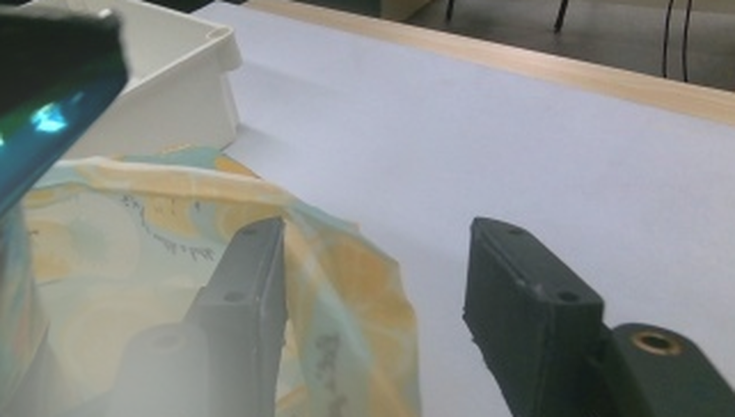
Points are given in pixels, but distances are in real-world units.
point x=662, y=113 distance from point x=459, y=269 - 17cm
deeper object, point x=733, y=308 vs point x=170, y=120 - Point x=170, y=120
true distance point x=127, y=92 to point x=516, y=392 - 29cm
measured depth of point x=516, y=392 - 8cm
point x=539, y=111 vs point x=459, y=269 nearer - Point x=459, y=269
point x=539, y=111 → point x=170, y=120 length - 25cm
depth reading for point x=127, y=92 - 30cm
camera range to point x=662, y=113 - 32cm
